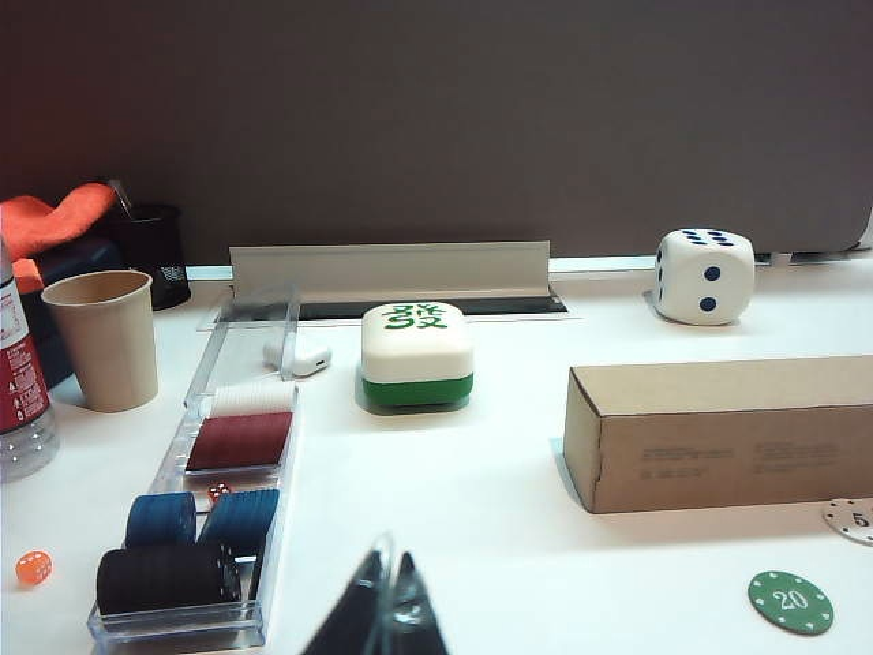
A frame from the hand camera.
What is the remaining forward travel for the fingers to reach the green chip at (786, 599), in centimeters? 14.2 cm.
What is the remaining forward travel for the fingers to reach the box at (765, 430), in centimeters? 22.2 cm.
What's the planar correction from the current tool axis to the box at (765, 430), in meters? 0.190 m to the right, 0.145 m down.
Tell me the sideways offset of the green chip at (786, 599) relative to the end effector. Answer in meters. 0.176 m to the right.
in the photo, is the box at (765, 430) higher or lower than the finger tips Higher.
